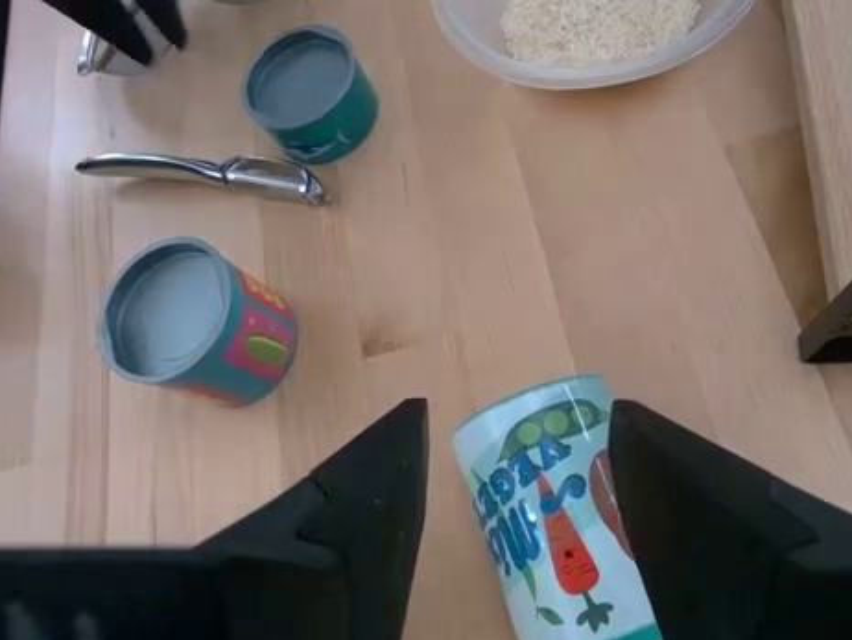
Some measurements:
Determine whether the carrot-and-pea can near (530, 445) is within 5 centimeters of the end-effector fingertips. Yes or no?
no
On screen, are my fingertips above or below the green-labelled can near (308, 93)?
below
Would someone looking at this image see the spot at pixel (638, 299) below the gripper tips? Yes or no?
no
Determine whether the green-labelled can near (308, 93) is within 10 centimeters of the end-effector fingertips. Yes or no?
no
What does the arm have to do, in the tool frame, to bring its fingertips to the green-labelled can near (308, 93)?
left by 9.4 centimeters / up by 6.3 centimeters / forward by 23.5 centimeters
